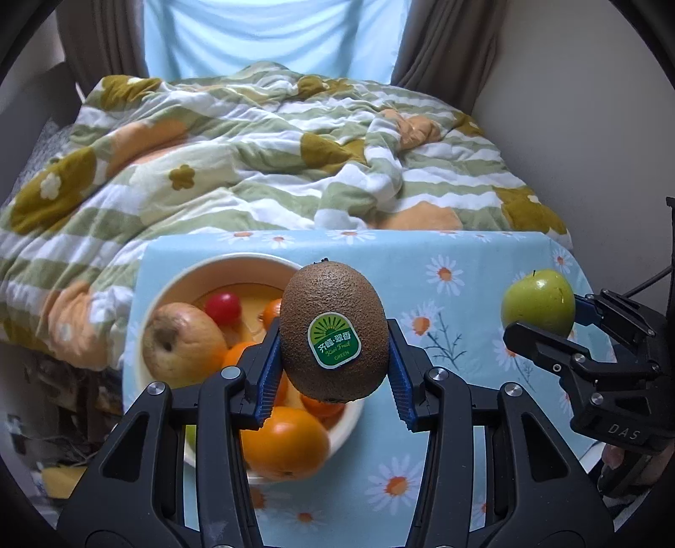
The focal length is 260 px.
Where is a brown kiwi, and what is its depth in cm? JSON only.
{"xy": [333, 329], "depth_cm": 9.6}
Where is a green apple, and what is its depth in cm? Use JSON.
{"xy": [538, 302], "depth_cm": 11.0}
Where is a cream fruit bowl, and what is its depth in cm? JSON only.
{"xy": [236, 264], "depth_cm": 23.0}
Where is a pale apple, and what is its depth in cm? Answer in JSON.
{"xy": [182, 348], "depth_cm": 14.8}
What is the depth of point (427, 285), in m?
0.284
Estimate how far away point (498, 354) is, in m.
0.249
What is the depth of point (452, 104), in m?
1.167
